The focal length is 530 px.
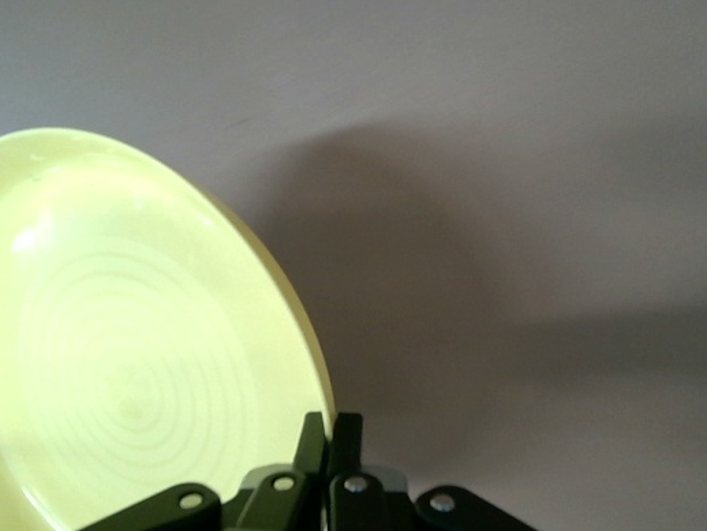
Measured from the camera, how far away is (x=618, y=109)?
201mm

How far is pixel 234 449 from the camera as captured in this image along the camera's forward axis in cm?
18.1

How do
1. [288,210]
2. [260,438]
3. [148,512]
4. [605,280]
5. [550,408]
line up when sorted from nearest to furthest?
[148,512] → [260,438] → [605,280] → [550,408] → [288,210]

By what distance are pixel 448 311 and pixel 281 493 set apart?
150 millimetres

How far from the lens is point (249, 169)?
0.275 metres

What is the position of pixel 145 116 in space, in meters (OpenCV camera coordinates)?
(-0.113, -0.081, 0.289)

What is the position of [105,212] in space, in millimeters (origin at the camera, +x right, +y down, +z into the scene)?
(-80, -17, 173)

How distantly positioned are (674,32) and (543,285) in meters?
0.110

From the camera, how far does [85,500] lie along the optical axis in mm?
214

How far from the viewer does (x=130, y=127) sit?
0.295 m

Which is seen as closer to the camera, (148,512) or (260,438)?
(148,512)

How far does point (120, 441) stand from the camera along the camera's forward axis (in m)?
0.199

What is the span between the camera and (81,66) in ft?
0.967

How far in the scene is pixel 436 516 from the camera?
106mm

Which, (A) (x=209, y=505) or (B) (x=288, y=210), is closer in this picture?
(A) (x=209, y=505)

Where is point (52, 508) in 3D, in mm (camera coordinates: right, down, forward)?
(-120, 97, 215)

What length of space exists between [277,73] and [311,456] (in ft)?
0.611

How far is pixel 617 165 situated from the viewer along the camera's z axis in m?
0.207

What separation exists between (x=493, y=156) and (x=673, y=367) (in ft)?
0.389

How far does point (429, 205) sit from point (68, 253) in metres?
0.147

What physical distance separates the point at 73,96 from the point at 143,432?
0.685ft

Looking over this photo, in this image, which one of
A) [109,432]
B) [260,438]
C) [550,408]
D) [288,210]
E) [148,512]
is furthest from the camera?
[288,210]
